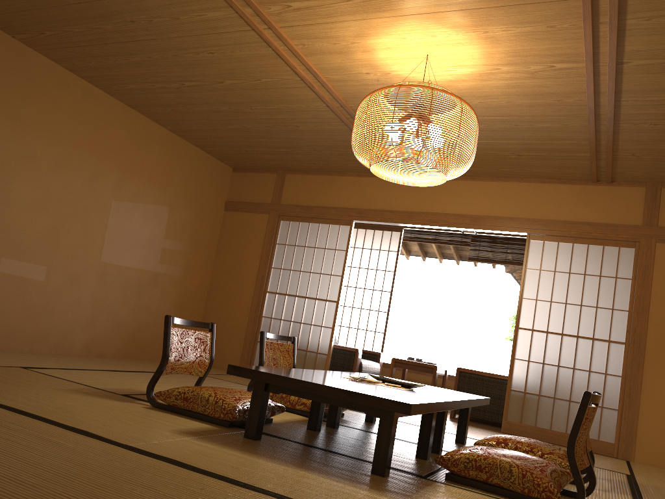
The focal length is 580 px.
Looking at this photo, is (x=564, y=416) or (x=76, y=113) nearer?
(x=76, y=113)

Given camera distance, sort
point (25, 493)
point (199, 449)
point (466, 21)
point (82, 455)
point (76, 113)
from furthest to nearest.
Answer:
point (76, 113)
point (466, 21)
point (199, 449)
point (82, 455)
point (25, 493)

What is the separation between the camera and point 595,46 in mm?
3346

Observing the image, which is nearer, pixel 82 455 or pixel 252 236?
pixel 82 455

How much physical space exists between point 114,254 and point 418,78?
350 centimetres

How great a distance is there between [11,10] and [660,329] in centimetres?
581

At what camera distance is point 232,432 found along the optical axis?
10.0 feet

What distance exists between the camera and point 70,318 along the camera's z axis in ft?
17.7

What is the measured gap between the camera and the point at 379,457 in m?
2.65

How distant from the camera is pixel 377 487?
2.41m

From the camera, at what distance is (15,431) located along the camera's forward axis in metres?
2.27

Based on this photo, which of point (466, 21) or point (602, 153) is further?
point (602, 153)

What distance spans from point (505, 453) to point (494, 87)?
8.15 ft

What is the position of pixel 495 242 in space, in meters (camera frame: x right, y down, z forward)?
(2.13, -0.25, 7.55)

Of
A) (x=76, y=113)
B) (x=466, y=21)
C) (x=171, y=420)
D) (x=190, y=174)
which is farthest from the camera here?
(x=190, y=174)

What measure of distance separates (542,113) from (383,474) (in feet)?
9.81

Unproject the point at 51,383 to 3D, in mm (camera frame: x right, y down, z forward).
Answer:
(-1768, 768, 3624)

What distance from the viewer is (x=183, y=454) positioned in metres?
2.38

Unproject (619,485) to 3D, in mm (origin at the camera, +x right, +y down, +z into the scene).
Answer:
(1776, 1391, 3566)

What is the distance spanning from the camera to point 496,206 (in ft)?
19.3

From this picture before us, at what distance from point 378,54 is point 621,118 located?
1840mm

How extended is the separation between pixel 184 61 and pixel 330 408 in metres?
2.88

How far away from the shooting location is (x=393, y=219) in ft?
20.7
